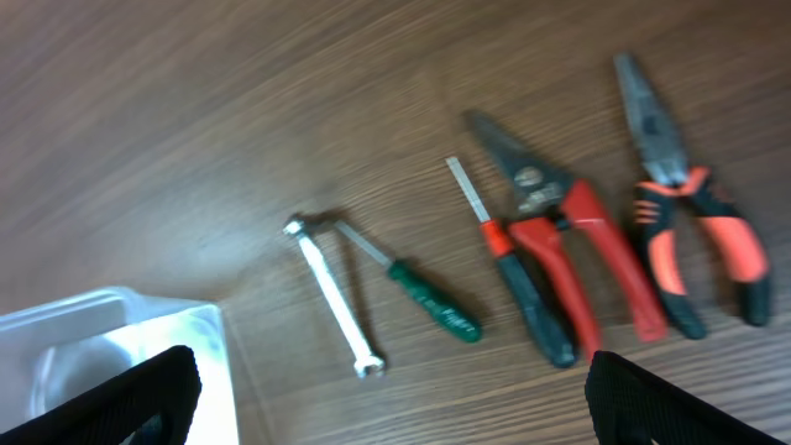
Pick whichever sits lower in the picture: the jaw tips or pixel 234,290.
the jaw tips
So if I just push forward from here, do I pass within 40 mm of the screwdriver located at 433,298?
nope
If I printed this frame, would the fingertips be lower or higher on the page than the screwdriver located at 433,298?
lower
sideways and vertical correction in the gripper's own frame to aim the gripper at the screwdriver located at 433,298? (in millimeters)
right: 26 mm, then down: 82 mm
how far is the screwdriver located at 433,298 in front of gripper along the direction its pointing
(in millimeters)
144 mm
